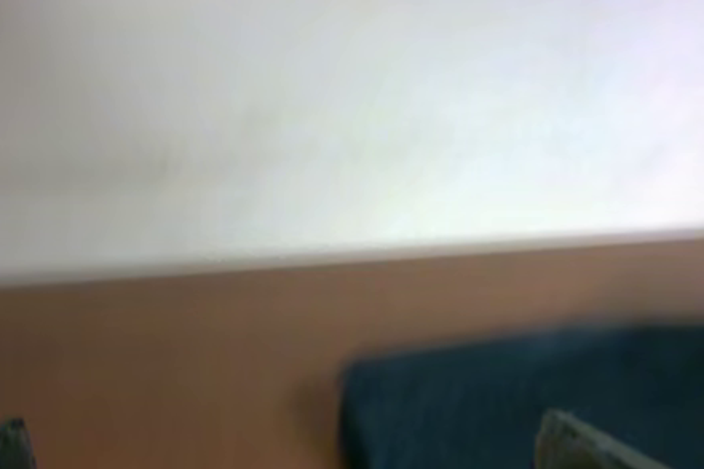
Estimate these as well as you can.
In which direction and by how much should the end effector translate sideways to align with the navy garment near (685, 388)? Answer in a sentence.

Measured sideways from the fingers, the position of the navy garment near (685, 388) is 0.294 m to the right.

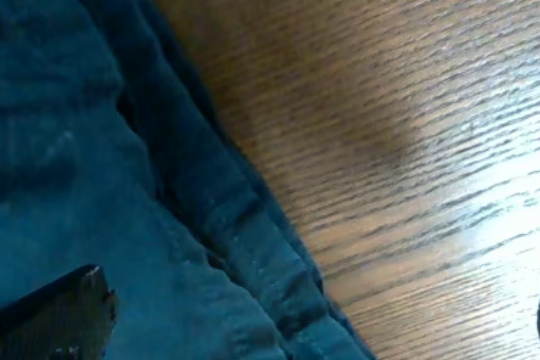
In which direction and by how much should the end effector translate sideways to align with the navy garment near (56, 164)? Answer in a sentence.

Measured sideways from the fingers, the position of the navy garment near (56, 164) is 0.068 m to the left.

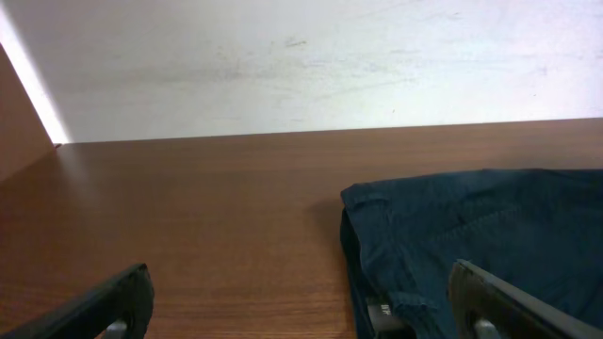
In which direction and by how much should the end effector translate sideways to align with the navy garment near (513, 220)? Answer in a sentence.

Measured sideways from the fingers, the position of the navy garment near (513, 220) is 0.242 m to the right.

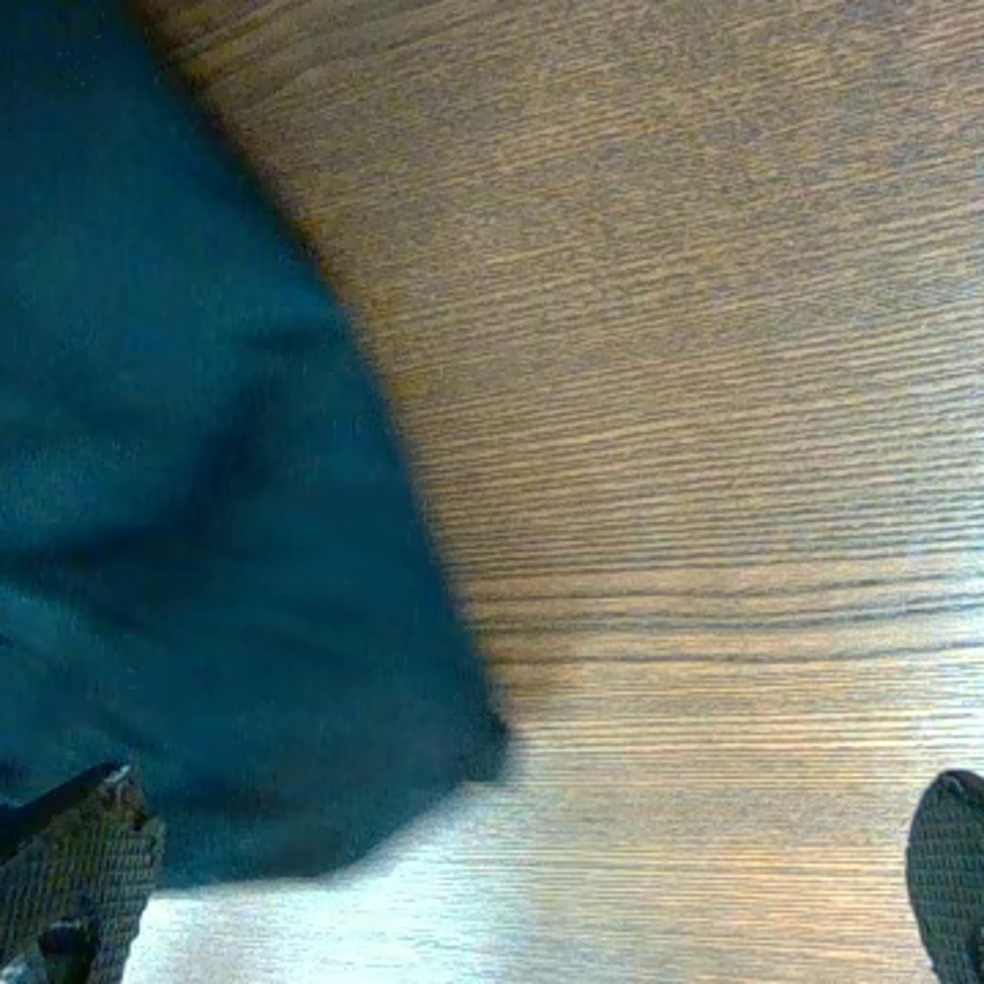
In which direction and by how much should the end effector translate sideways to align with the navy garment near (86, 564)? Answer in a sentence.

Measured sideways from the fingers, the position of the navy garment near (86, 564) is 0.144 m to the left.

